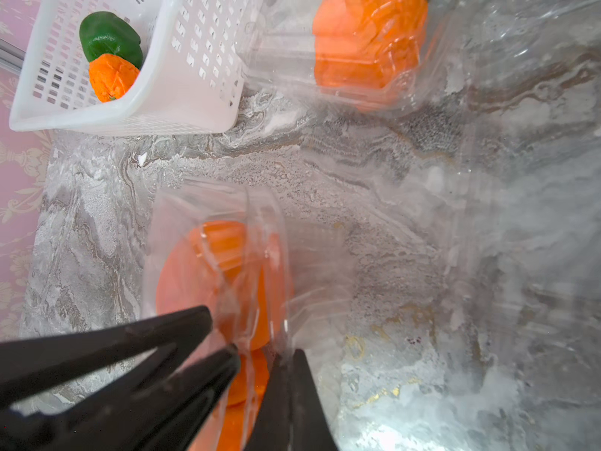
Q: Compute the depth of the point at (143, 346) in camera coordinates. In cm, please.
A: Close to 8.0 cm.
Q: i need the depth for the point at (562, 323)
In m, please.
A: I'd say 0.127 m.
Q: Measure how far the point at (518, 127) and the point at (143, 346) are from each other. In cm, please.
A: It's about 20.3 cm.
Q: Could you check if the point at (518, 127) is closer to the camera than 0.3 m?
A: yes
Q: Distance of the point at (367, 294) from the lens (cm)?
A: 16.9 cm.
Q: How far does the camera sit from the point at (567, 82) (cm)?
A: It's about 13.9 cm away.
